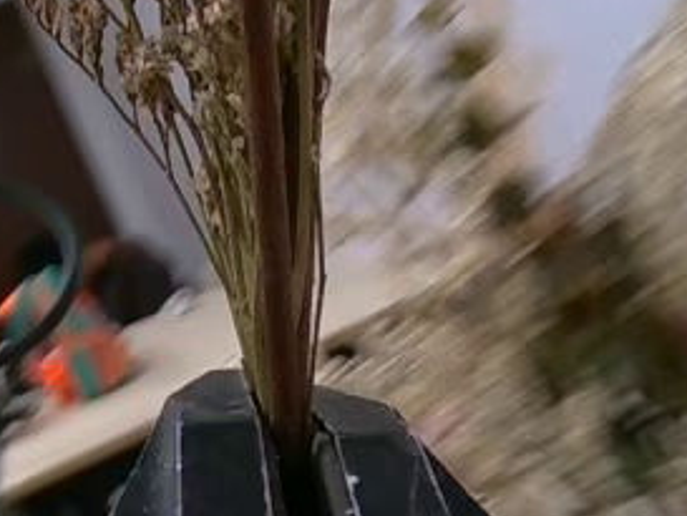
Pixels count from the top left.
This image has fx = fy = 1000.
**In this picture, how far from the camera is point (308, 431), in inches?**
In camera coordinates, point (308, 431) has a depth of 3.3 inches.

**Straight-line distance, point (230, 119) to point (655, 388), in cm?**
The distance separating point (230, 119) and point (655, 388) is roughly 16.4 centimetres.

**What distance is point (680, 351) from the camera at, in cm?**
The distance between the lens and point (680, 351) is 22.4 centimetres.

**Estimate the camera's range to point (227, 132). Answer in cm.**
Point (227, 132) is at a depth of 8.6 centimetres.

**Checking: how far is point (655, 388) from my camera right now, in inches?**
Relative to the camera, point (655, 388) sits at a depth of 8.9 inches.

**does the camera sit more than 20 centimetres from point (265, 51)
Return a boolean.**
False

